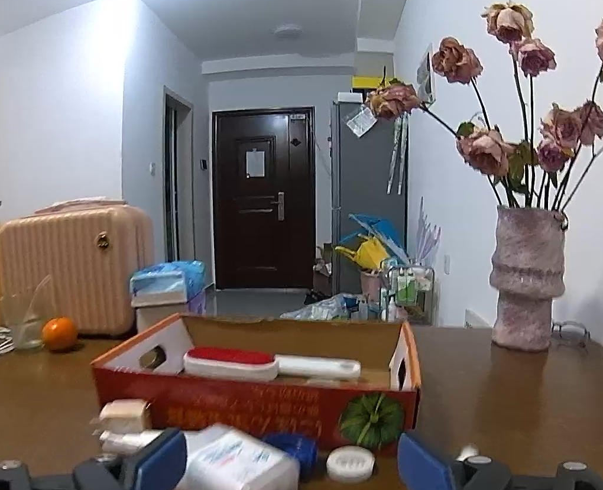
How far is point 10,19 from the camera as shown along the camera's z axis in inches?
103.77

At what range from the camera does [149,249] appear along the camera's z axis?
0.816 m

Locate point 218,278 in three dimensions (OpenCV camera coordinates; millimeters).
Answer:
(-981, 380, 5146)

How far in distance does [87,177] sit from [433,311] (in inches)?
95.54

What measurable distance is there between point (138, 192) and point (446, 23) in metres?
2.392

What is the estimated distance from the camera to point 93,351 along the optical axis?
66.2 cm

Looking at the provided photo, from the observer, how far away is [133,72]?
295.5cm

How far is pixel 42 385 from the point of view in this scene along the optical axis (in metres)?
0.508

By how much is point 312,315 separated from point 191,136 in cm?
252.6

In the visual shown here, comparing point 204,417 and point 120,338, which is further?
point 120,338

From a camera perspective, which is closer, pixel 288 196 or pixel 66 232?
pixel 66 232

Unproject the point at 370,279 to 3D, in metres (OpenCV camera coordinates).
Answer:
(0.444, 0.214, 2.796)

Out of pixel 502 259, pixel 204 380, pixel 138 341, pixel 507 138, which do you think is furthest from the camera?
pixel 507 138

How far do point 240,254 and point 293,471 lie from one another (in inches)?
191.78

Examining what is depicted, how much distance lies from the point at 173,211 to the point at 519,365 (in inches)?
150.65

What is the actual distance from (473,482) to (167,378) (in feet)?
1.181

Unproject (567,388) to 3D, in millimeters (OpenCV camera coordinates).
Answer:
(365, 177, 495)

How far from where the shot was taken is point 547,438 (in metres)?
0.371

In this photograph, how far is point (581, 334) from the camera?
0.714m

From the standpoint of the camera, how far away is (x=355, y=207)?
10.630ft

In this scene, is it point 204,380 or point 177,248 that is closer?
point 204,380

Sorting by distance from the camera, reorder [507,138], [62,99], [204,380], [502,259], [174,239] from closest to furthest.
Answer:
1. [204,380]
2. [502,259]
3. [507,138]
4. [62,99]
5. [174,239]

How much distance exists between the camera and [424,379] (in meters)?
0.548
